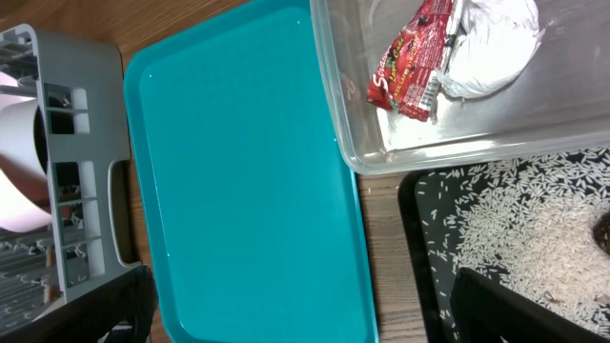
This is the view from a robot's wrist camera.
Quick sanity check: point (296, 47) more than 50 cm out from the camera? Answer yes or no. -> no
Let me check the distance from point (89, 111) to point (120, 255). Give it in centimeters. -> 20.2 cm
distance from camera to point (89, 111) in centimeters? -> Point (89, 111) sits about 40.4 cm away.
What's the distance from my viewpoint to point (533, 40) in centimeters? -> 21.7 cm or so.
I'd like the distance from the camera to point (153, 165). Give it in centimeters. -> Its depth is about 43.5 cm.
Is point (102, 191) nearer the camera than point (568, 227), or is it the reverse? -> Point (568, 227) is the nearer one.
